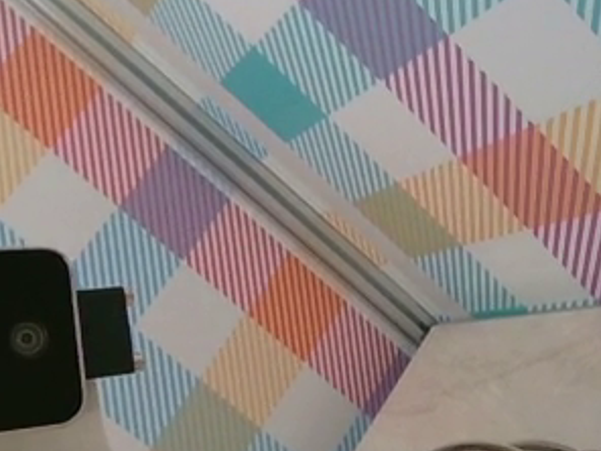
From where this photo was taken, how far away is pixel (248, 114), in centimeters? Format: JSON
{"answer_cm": 79.6}
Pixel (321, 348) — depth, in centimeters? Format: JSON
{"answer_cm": 88.1}
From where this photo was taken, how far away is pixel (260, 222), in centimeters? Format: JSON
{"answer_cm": 87.4}
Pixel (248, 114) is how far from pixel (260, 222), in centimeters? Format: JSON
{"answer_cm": 13.0}
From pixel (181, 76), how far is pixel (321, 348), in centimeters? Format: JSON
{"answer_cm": 32.5}
